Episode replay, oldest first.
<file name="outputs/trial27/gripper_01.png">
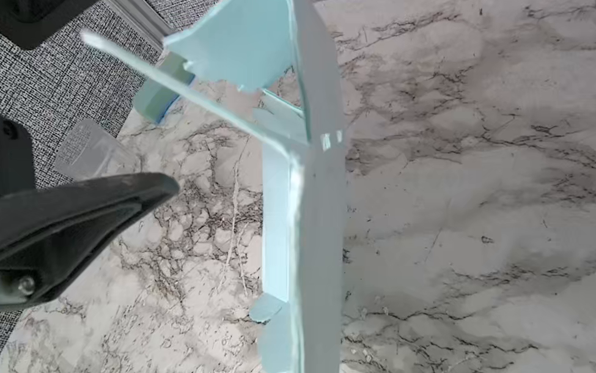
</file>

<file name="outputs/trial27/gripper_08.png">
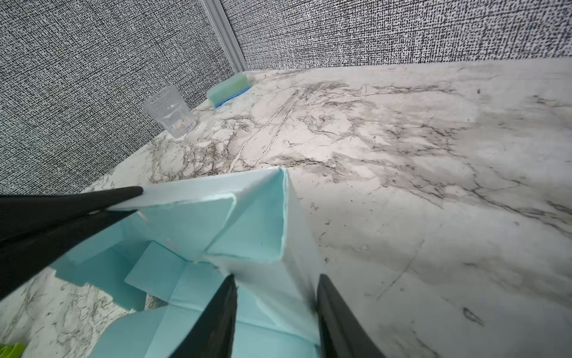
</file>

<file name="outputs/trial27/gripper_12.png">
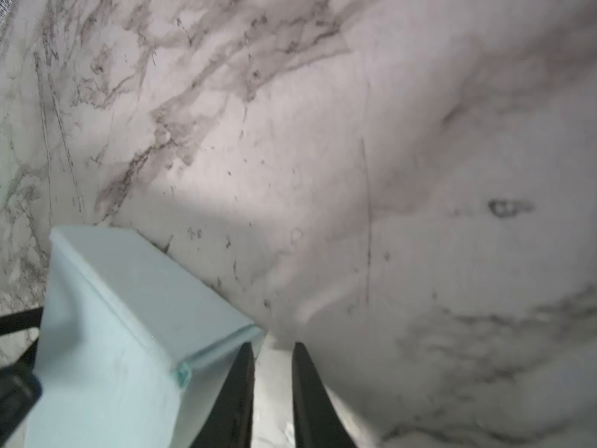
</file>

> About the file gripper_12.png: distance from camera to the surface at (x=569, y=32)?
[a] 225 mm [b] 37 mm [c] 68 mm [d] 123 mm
[c] 68 mm
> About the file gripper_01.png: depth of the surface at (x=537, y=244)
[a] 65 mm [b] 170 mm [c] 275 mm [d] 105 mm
[c] 275 mm
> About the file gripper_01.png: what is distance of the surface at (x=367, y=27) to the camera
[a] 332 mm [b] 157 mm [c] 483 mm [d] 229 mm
[c] 483 mm
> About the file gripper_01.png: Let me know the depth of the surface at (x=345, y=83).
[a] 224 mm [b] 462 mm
[b] 462 mm
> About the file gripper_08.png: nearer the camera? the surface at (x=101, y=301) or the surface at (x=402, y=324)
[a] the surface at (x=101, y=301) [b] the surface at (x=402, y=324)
[b] the surface at (x=402, y=324)
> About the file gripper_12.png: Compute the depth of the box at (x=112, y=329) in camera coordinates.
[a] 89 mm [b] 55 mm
[a] 89 mm
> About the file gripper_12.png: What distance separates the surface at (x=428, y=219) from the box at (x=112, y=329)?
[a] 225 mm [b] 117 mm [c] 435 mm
[b] 117 mm
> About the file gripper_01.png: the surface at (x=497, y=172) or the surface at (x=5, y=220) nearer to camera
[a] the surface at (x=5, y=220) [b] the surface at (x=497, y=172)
[a] the surface at (x=5, y=220)
